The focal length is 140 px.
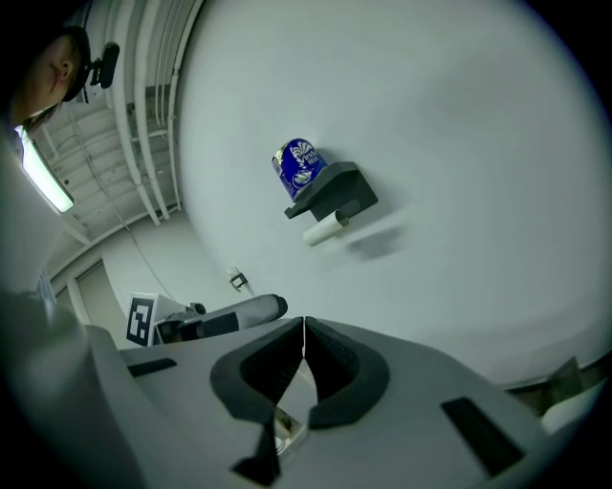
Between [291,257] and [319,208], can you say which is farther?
[291,257]

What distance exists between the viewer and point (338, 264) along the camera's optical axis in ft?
1.384

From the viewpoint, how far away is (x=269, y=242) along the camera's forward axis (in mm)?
620

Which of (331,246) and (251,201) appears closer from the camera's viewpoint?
(331,246)

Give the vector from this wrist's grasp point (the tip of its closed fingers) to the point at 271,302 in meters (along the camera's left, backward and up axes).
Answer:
(0.024, -0.018, 0.001)

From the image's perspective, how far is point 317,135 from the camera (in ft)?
0.921

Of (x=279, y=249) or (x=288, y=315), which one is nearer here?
(x=279, y=249)

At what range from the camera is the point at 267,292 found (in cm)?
94.5

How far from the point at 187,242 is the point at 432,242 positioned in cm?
263.7

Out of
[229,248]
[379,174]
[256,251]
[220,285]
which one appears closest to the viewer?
[379,174]

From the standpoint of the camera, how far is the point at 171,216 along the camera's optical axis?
5.978ft

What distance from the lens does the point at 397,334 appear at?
38.9 centimetres

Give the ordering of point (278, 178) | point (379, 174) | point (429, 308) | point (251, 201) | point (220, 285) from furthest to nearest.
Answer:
1. point (220, 285)
2. point (251, 201)
3. point (278, 178)
4. point (429, 308)
5. point (379, 174)

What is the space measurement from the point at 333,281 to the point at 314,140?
0.412m

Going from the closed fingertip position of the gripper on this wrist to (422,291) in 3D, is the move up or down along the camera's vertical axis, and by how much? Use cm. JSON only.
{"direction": "down", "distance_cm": 6.1}

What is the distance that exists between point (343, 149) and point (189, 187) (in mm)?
1615

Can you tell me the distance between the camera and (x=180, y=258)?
5.708 ft

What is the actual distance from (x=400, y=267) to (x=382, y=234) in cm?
9.3

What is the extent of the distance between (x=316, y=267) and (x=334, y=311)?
0.217 m

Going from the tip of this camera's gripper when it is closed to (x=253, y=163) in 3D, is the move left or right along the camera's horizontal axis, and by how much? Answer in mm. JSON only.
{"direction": "left", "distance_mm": 174}

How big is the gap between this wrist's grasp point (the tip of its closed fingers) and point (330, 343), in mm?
39

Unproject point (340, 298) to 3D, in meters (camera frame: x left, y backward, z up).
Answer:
(-0.126, -0.487, -0.190)

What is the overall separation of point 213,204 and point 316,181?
943 mm

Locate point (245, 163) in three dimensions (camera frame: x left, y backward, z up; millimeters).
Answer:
(228, -485, 310)

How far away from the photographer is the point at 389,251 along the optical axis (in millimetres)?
304

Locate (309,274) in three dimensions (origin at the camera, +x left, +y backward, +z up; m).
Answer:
(-0.015, -0.540, -0.112)

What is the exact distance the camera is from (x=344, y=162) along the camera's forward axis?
234 millimetres
